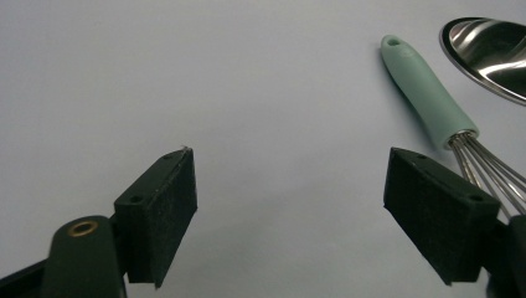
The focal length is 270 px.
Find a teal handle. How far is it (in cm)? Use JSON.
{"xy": [445, 121], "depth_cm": 16.5}
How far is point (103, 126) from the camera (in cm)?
16.7
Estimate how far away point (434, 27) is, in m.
0.282
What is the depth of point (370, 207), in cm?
15.1
